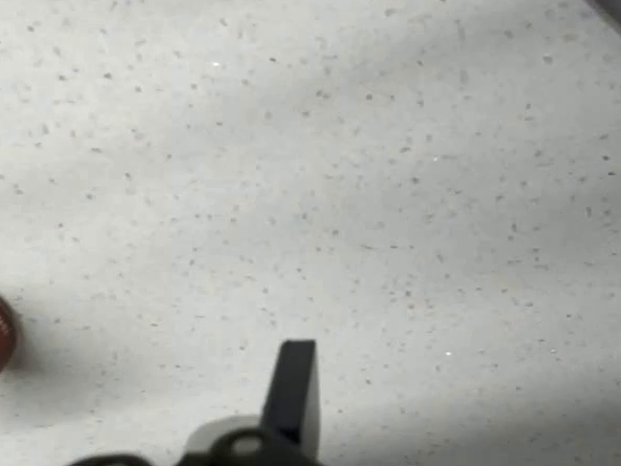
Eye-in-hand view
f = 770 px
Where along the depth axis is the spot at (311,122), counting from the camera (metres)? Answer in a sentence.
The distance between the lens and the spot at (311,122) is 0.295 m.

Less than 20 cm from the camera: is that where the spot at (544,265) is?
no

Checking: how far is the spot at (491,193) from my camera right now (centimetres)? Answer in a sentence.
The spot at (491,193) lies at roughly 30.1 cm from the camera.

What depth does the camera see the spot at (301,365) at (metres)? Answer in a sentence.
From the viewpoint of this photo, the spot at (301,365) is 0.144 m away.

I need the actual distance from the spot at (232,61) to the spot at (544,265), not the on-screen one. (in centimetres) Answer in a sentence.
The distance separating the spot at (232,61) and the spot at (544,265) is roughly 15.0 cm.

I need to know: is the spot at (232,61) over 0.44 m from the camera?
no

